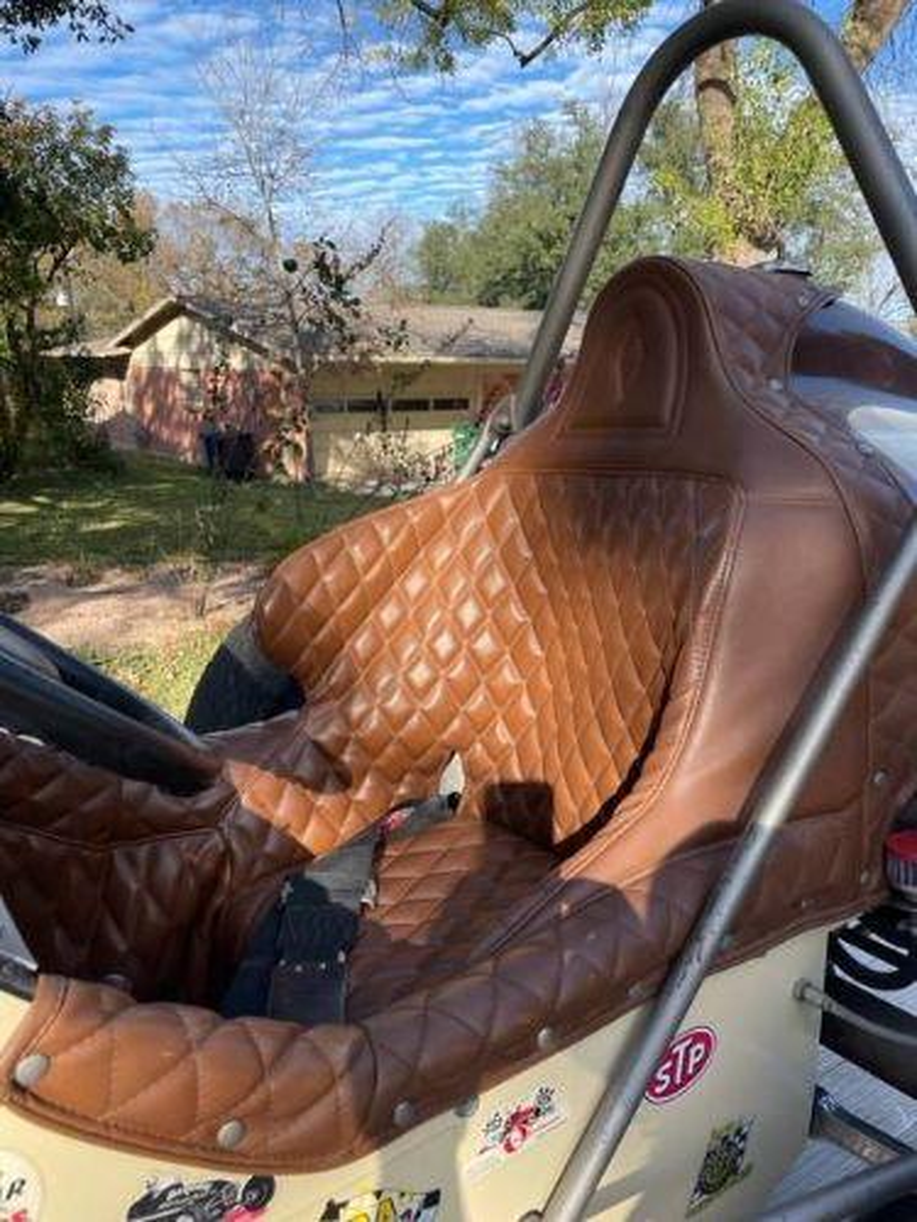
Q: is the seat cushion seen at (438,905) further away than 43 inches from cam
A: yes
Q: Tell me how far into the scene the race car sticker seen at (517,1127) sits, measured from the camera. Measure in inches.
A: ~73.5 inches
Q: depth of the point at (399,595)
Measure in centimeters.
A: ~230.7 centimeters
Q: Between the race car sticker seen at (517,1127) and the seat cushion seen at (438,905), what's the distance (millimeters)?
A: ~353 millimeters
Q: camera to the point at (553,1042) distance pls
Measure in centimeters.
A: ~186.2 centimeters
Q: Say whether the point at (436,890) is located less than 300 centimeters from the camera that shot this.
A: yes
